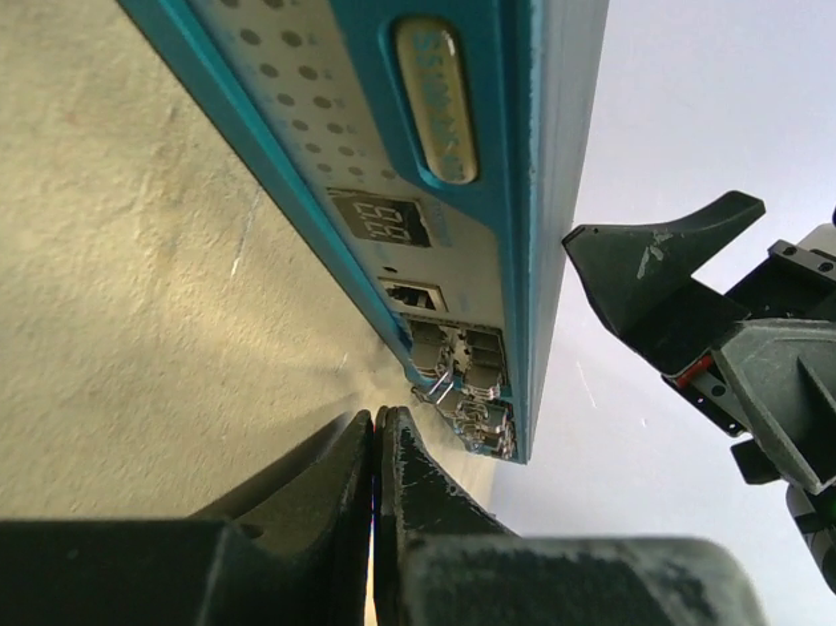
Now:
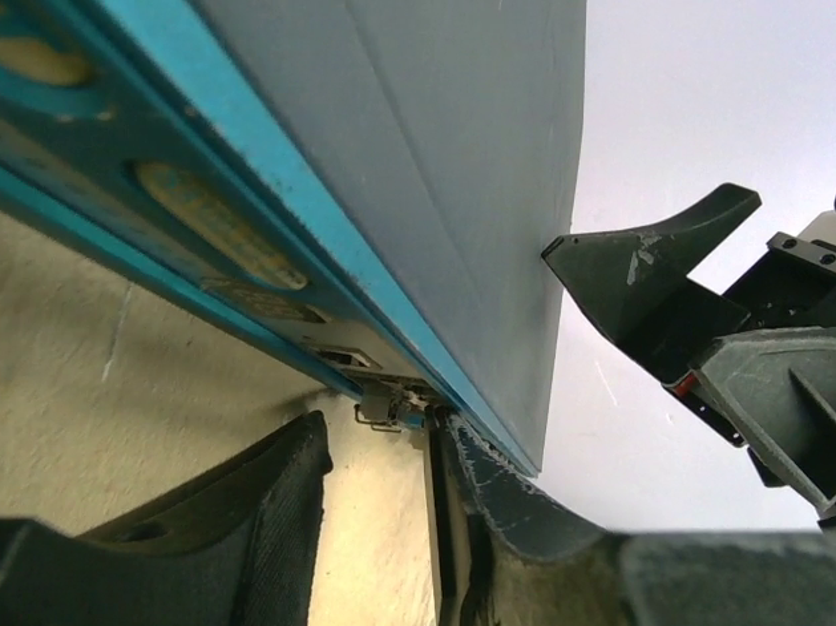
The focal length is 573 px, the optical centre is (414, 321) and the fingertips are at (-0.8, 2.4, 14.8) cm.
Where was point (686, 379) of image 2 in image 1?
[690, 369]
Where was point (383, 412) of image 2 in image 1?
[433, 362]
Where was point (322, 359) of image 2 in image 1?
[387, 299]
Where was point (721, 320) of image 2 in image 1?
[722, 319]
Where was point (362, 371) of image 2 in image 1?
[423, 315]
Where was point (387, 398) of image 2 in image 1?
[437, 348]
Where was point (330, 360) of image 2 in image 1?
[396, 300]
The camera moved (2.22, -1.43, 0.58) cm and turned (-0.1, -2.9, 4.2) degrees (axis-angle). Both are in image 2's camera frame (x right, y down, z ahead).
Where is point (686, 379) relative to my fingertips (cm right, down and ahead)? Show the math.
Same point in image 1: (690, 369)
Lens distortion: small
With the camera's turn undone = (690, 369) rotated by (0.1, 2.9, -4.2) degrees = (729, 347)
Parallax in x = 729 − 686 = 43 px
Pixels from centre = 729 − 414 = 315 px
Depth = (focal length × move right − pixels from centre × move ahead) / parallax = (573 × 2.22 − 315 × 0.58) / 43 = (1272.06 − 182.7) / 43 = 1089.36 / 43 = 25.3 cm
Right of the camera = (x − centre x) × depth / focal length = (686 − 414) × 25.3 / 573 = 12.0 cm
Down from the camera = (y − centre y) × depth / focal length = (379 − 321) × 25.3 / 573 = 2.6 cm
From the fingertips = (right, down, depth) − fingertips = (12.0, 2.6, 25.3) − (-0.8, 2.4, 14.8) = (12.8, 0.2, 10.5) cm
Between the fingers? no
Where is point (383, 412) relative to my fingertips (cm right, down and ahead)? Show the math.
Same point in image 1: (433, 362)
Lens distortion: small
With the camera's turn undone = (433, 362) rotated by (0.1, 2.9, -4.2) degrees = (465, 359)
Parallax in x = 465 − 383 = 82 px
Pixels from centre = 465 − 414 = 51 px
Depth = (focal length × move right − pixels from centre × move ahead) / parallax = (573 × 2.22 − 51 × 0.58) / 82 = (1272.06 − 29.58) / 82 = 1242.48 / 82 = 15.2 cm
Right of the camera = (x − centre x) × depth / focal length = (383 − 414) × 15.2 / 573 = -0.8 cm
Down from the camera = (y − centre y) × depth / focal length = (412 − 321) × 15.2 / 573 = 2.4 cm
From the fingertips = (right, down, depth) − fingertips = (-0.8, 2.4, 15.2) − (-0.8, 2.4, 14.8) = (0.0, 0.0, 0.4) cm
Between the fingers? yes
